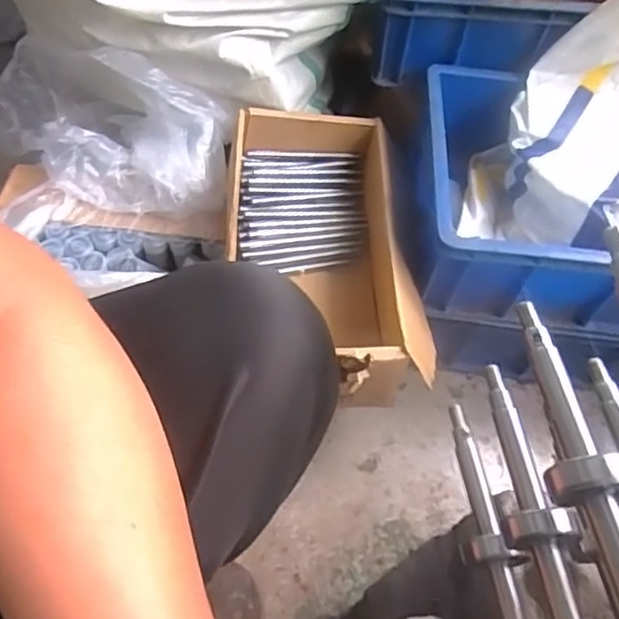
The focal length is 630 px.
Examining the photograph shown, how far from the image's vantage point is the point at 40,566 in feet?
0.88

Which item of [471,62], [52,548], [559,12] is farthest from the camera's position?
[471,62]

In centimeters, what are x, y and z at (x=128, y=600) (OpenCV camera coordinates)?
(-7.4, 11.4, 27.0)

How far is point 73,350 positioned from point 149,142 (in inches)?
23.78

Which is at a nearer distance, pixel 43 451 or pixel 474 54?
pixel 43 451

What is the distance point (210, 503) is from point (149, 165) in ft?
1.87

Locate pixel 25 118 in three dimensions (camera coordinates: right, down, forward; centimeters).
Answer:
(-41.5, -27.9, 85.9)

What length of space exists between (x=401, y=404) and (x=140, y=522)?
2.024 feet

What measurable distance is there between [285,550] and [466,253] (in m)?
0.39

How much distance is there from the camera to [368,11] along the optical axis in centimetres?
90.2

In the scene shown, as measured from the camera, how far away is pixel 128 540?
27.8 centimetres

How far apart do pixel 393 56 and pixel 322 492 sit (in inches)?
21.68

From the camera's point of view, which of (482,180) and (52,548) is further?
(482,180)

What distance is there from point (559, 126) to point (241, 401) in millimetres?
596

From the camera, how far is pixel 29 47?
2.733 feet

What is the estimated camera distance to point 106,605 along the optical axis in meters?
0.27

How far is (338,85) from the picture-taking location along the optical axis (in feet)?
3.18

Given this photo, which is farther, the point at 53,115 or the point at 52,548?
the point at 53,115

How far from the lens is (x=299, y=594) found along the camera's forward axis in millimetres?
755

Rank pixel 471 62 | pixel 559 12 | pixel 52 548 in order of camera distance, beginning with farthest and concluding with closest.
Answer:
1. pixel 471 62
2. pixel 559 12
3. pixel 52 548

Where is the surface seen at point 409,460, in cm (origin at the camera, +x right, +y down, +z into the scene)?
(11.9, 17.9, 84.8)

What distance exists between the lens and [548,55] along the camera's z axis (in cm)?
76.5

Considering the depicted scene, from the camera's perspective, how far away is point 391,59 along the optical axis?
2.652 ft
